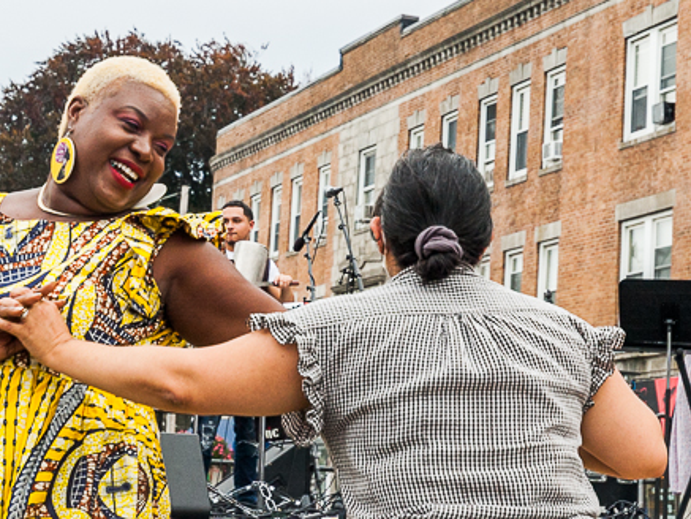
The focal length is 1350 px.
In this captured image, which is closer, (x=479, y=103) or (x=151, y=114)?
(x=151, y=114)

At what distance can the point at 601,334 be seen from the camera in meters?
2.91

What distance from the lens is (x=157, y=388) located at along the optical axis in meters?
2.68

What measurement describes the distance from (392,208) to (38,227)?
0.82m

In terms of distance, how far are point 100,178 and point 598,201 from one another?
843 inches

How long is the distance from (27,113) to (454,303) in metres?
39.4

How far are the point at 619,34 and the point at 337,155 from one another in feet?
36.8

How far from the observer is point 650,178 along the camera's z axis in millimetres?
22546

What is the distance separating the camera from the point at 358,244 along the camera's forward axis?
3168 centimetres

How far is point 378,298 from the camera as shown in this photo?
2790 millimetres

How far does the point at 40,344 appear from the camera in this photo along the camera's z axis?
2737 mm

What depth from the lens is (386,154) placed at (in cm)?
3138

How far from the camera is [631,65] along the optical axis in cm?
2359

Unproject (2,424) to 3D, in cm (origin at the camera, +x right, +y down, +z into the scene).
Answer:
(-72, 35, 280)

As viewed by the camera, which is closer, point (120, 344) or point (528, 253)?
point (120, 344)

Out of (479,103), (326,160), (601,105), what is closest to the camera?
(601,105)

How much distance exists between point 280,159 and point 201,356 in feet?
112

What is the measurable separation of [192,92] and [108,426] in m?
40.1

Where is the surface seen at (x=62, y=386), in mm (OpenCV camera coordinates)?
(-604, 272, 2857)

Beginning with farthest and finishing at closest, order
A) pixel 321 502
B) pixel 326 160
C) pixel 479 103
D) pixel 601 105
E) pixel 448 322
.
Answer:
pixel 326 160
pixel 479 103
pixel 601 105
pixel 321 502
pixel 448 322

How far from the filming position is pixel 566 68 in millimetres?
25286

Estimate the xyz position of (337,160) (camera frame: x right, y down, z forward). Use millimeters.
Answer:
(-198, -2470, 33664)

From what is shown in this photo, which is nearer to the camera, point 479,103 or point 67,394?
point 67,394
